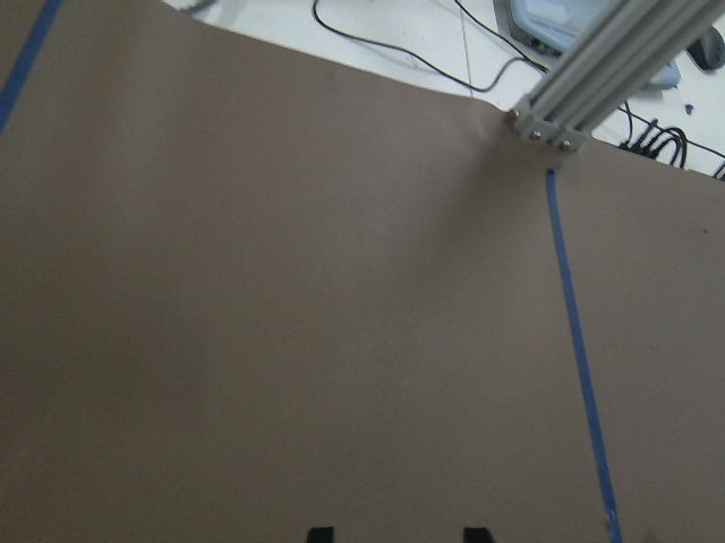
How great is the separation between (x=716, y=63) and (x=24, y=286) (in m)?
1.09

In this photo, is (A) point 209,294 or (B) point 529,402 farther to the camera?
(B) point 529,402

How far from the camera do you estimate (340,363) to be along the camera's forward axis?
0.31 metres

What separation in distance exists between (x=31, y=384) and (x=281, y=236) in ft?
0.51

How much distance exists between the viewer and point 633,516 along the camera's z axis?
33.8cm

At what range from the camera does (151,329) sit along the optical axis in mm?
282

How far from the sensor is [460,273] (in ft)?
1.24

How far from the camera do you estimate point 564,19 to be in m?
0.76

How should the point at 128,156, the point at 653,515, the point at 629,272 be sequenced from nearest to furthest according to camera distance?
the point at 128,156
the point at 653,515
the point at 629,272

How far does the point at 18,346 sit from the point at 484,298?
0.28 metres

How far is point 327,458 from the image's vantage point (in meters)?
0.28

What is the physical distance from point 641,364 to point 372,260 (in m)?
0.23

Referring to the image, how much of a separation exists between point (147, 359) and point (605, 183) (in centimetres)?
41.7

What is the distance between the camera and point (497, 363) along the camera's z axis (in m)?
0.35

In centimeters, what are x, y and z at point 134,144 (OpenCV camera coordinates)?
(-14.2, -8.1, 32.7)

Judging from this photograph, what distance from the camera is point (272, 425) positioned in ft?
0.92

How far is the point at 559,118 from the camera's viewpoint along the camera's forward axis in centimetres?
44.5

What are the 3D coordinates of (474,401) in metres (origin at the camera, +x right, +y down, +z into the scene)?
(0.070, 0.080, 0.333)

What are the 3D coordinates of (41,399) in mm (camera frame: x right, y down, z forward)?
(-152, 59, 249)

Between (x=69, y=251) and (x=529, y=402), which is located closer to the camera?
(x=69, y=251)

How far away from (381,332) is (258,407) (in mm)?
90

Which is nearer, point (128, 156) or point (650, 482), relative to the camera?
point (128, 156)

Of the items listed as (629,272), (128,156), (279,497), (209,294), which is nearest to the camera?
(279,497)
